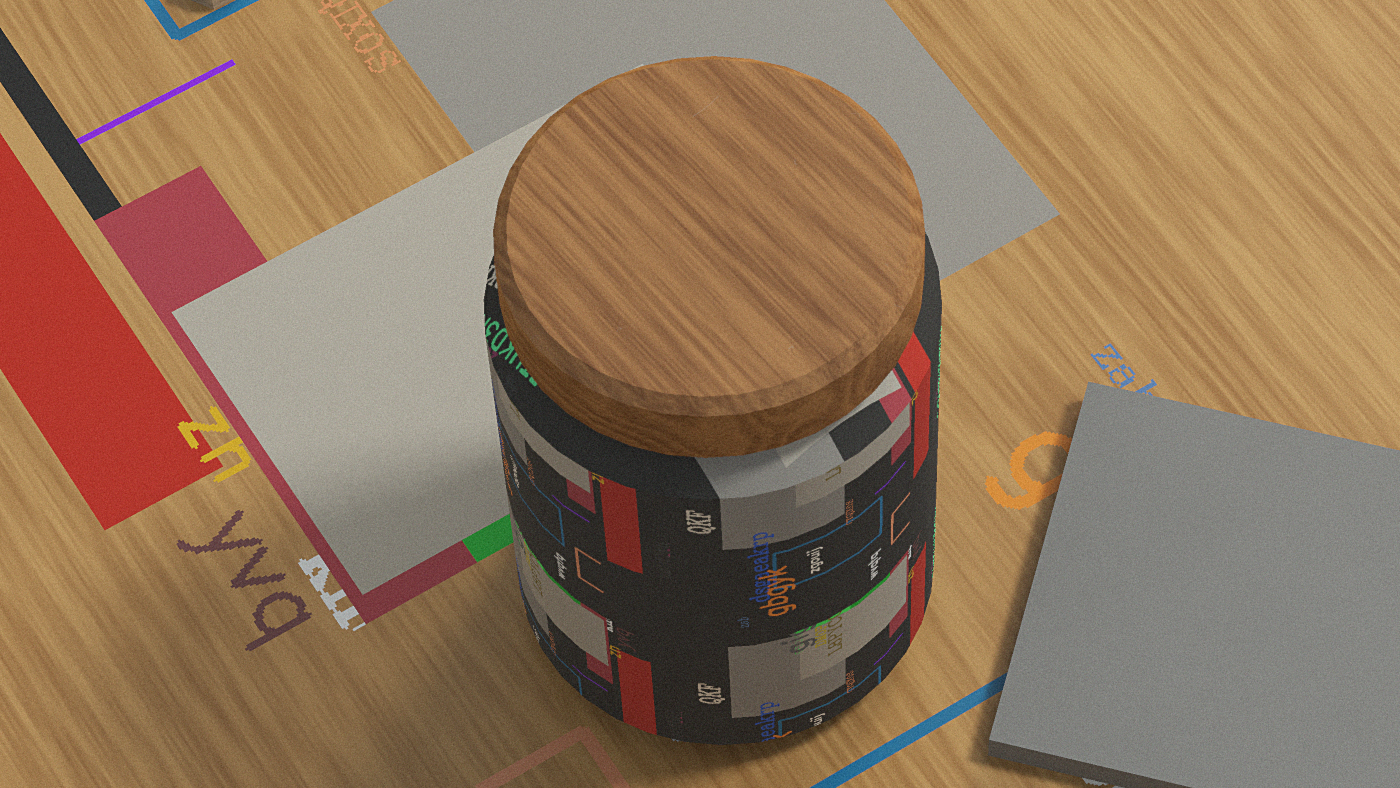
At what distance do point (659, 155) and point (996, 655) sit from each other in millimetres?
116

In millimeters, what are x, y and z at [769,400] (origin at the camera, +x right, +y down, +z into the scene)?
(9, 1, 597)

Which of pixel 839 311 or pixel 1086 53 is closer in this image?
pixel 839 311

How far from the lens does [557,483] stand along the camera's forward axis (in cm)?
62.5

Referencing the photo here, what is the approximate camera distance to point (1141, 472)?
69.9 centimetres

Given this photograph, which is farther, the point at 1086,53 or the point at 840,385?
the point at 1086,53

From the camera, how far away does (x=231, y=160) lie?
0.743 meters

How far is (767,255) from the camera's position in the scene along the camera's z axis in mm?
608

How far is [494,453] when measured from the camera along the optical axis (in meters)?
0.711

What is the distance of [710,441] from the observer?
0.603 m

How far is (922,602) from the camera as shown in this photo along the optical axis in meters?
0.680

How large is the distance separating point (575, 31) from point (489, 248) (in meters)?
0.047

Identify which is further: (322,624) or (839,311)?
(322,624)

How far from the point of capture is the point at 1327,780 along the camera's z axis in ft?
2.197

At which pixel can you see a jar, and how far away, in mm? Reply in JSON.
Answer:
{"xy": [717, 397], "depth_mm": 597}

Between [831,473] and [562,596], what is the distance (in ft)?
0.200

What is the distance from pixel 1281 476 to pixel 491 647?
0.129m

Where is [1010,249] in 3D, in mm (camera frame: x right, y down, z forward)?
(52, -24, 729)
